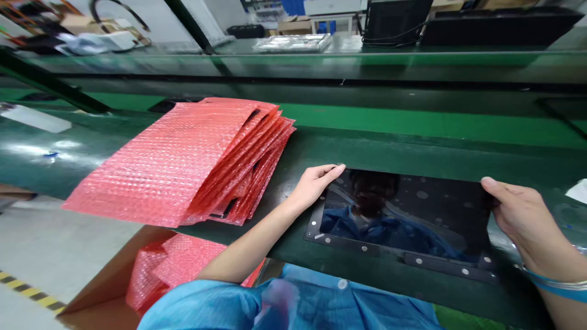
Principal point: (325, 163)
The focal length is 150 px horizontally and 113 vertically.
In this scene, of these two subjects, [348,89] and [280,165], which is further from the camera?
[348,89]

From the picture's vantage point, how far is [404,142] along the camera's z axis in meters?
0.37

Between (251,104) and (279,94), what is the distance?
0.58 meters

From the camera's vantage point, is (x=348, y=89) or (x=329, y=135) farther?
(x=348, y=89)

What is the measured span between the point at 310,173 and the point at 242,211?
0.551 feet

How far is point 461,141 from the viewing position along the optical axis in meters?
0.36

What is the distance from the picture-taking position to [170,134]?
265 millimetres

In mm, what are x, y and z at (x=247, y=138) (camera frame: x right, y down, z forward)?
(-138, -60, 270)

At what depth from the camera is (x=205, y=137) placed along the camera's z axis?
0.25 meters

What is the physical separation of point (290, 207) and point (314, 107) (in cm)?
41.9

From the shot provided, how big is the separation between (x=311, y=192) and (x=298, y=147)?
0.20 m

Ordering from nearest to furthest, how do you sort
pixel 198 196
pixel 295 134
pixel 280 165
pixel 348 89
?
pixel 198 196
pixel 280 165
pixel 295 134
pixel 348 89

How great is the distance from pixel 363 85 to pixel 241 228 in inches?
30.72

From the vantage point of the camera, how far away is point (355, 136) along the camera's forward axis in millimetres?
390

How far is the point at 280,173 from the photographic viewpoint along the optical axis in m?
0.35

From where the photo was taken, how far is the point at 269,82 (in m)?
0.70

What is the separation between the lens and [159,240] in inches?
21.67

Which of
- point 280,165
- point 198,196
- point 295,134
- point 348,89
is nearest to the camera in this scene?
point 198,196

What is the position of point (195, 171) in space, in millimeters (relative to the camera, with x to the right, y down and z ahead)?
(-181, 14, 212)

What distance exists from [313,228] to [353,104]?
693mm

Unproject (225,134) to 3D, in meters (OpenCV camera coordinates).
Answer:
(-0.164, -0.063, 0.250)

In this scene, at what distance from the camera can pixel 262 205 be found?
1.046 feet

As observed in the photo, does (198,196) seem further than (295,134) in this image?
No
